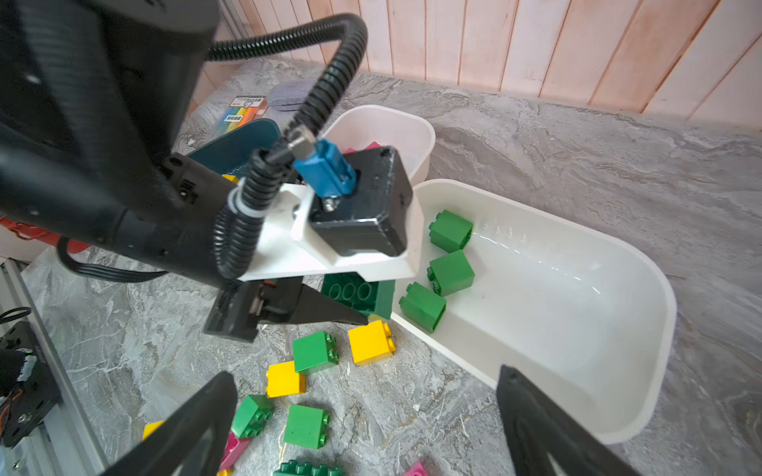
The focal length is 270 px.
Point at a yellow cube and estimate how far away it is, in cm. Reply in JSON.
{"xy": [371, 344], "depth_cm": 27.8}
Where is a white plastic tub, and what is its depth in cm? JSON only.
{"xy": [564, 311], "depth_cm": 27.3}
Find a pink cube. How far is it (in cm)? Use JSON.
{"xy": [236, 445], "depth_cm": 27.2}
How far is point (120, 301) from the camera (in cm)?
43.3
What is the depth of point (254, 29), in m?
0.723
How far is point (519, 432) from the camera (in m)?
0.083
